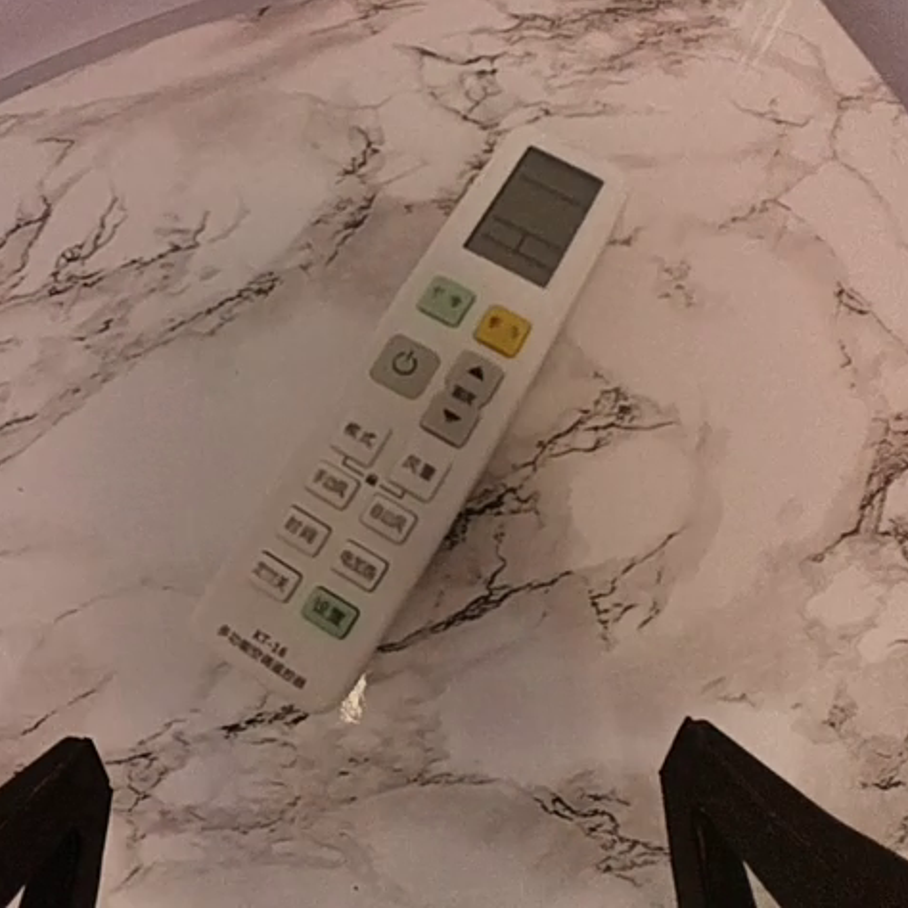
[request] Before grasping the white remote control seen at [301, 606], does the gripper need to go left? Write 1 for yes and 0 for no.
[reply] 1
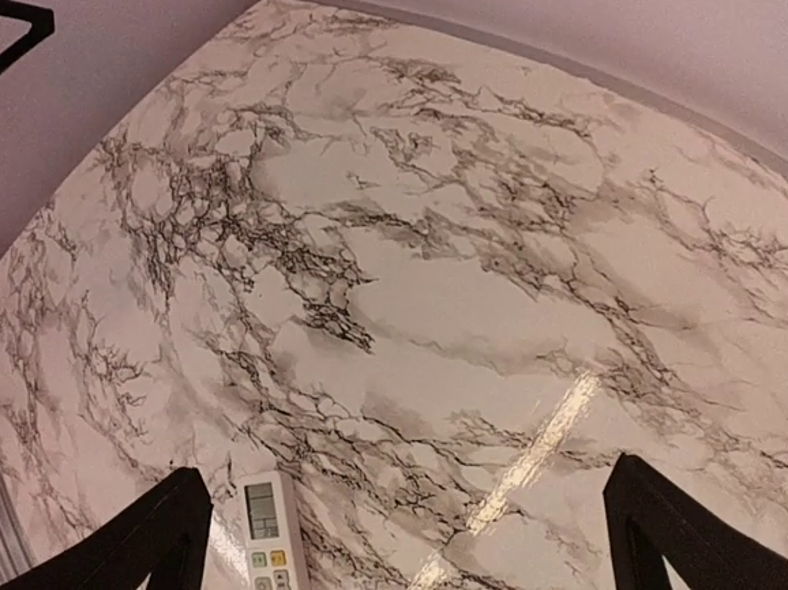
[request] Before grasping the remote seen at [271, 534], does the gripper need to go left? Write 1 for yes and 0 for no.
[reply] 1
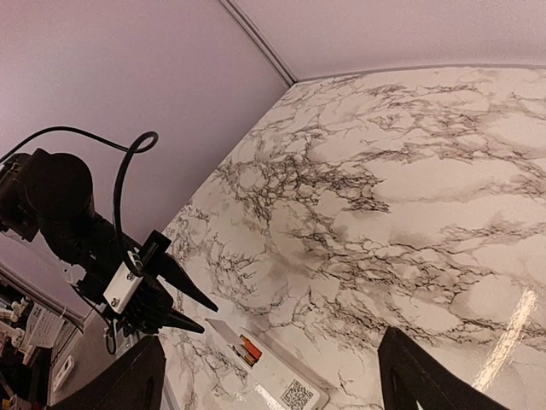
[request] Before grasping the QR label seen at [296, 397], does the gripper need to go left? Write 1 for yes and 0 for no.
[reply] 0
